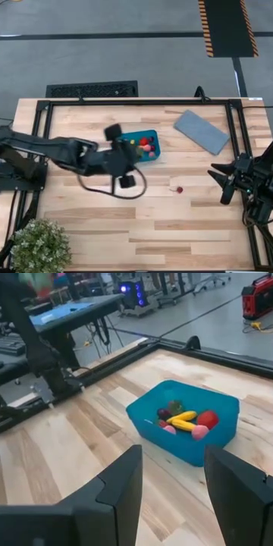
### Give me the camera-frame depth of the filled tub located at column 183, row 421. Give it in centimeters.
around 48.1 centimeters

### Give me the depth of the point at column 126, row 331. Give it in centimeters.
around 435.5 centimeters

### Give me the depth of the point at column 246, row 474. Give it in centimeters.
around 7.3 centimeters

